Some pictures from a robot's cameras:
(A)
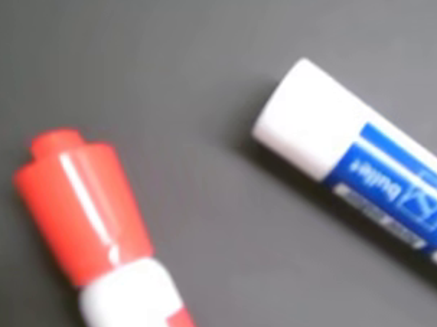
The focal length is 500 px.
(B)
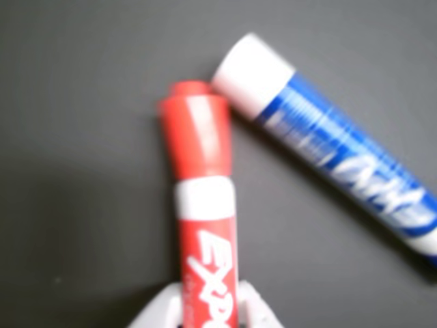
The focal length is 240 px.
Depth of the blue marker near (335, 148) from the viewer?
2.8 inches

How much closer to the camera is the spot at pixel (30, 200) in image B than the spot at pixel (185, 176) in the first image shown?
1.3 inches

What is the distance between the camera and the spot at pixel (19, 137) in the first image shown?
4.5 inches

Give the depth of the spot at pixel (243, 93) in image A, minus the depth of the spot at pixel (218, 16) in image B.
1.2 inches

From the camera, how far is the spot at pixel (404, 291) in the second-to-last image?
4.2 inches

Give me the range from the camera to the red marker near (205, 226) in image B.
2.6 inches

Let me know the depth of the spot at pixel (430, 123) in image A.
4.4 inches

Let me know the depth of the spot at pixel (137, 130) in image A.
4.4 inches

